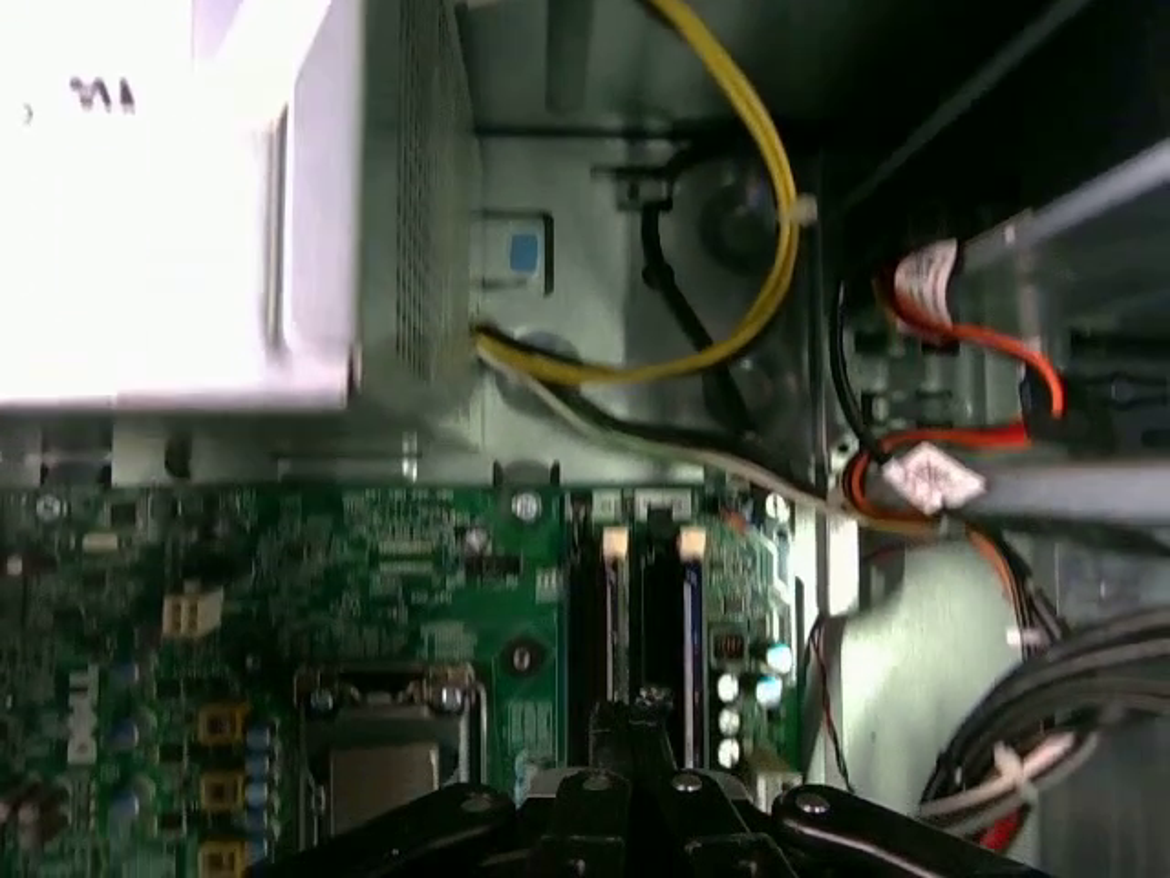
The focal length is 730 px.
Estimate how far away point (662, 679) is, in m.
0.202
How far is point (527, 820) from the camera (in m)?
0.100
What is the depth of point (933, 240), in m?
0.158
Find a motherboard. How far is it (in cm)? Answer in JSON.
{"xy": [245, 668], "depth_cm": 20.2}
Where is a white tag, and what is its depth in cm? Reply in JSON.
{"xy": [927, 476], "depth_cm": 14.3}
